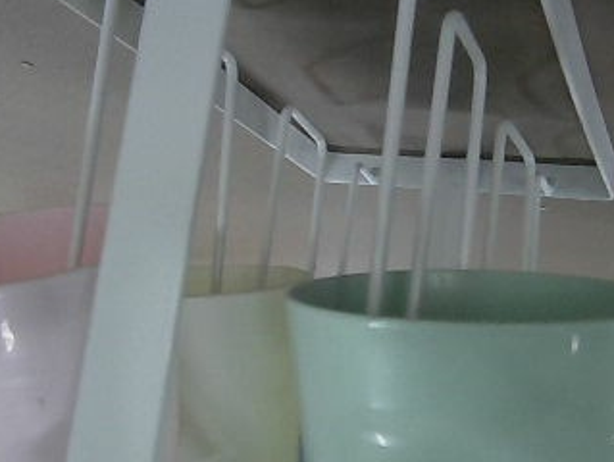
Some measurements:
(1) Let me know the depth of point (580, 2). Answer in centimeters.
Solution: 23.3 cm.
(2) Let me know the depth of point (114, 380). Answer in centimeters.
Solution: 17.4 cm.
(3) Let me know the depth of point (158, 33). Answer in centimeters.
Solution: 18.6 cm.
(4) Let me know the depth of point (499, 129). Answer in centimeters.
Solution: 33.8 cm.
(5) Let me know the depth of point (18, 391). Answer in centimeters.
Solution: 18.5 cm.
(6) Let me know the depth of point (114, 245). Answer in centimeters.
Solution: 18.0 cm.
